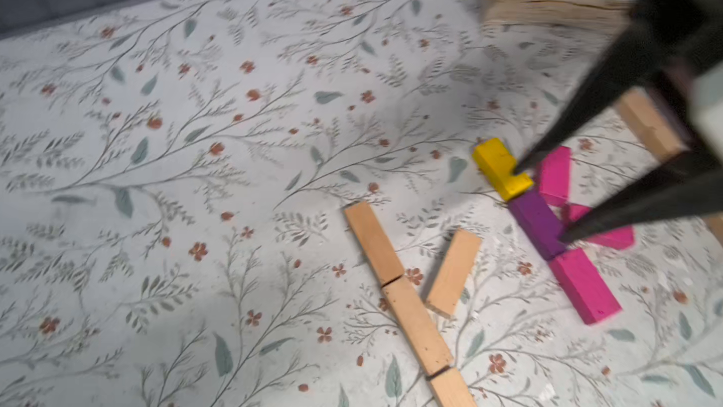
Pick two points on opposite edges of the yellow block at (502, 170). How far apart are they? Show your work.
Real size ≈ 6.1 cm
Edge pixels: (481, 143), (521, 194)
Size in the image = sqrt((521 - 481)^2 + (194 - 143)^2) = 65 px
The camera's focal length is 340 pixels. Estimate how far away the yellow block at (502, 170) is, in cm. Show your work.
Distance from the camera = focal length * real size / size in the image = 340 * 6.1 / 65 = 31.9 cm
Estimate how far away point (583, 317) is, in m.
0.295
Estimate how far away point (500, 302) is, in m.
0.300
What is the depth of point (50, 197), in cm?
32.0
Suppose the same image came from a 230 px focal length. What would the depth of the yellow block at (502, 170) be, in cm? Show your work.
Distance from the camera = focal length * real size / size in the image = 230 * 6.1 / 65 = 21.6 cm
